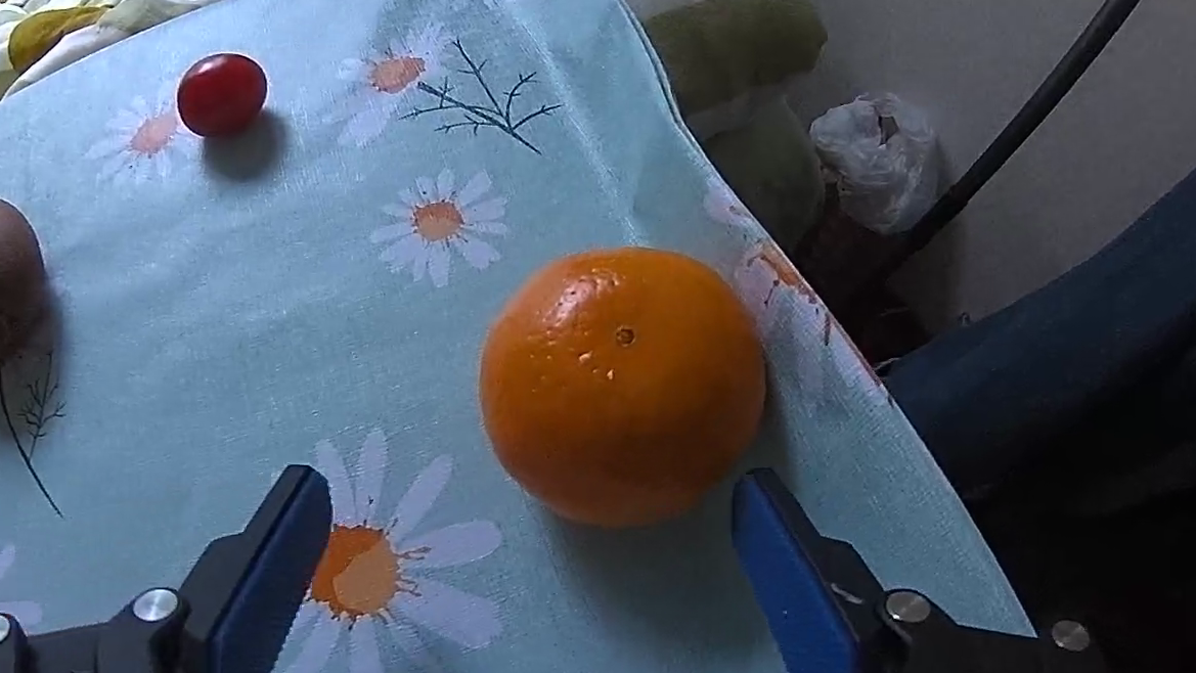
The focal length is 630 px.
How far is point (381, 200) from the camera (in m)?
0.19
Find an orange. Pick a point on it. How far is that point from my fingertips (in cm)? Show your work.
Where the fingertips would meet: at (531, 488), depth: about 12.9 cm
Orange: at (623, 386), depth: about 10.8 cm
Ahead = object depth - fingertip depth = 10.8 - 12.9 = -2.1 cm
Right of the fingertips: about 1.6 cm
Down from the fingertips: about -2.4 cm
Distance = sqrt(ahead^2 + right^2 + down^2) = sqrt((-2.1)^2 + 1.6^2 + (-2.4)^2) = 3.6 cm
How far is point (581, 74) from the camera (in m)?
0.21
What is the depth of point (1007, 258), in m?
0.50
